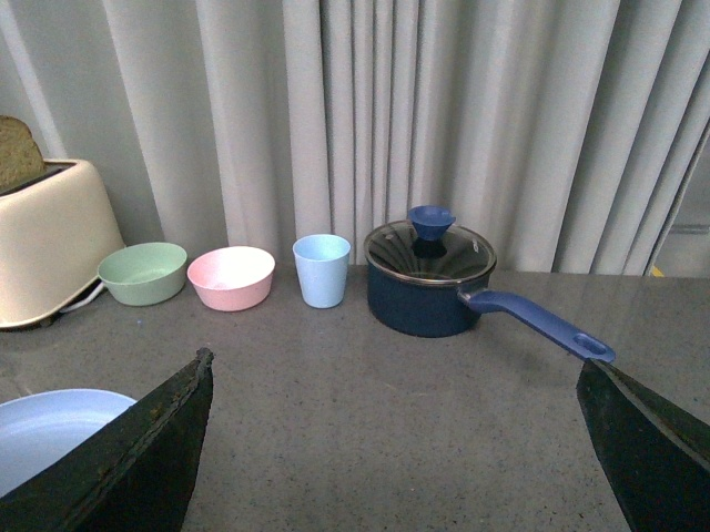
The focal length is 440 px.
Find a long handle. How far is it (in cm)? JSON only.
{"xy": [543, 324], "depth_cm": 41.1}
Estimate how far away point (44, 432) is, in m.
0.40
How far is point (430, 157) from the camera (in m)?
0.61
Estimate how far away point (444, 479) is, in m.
0.37
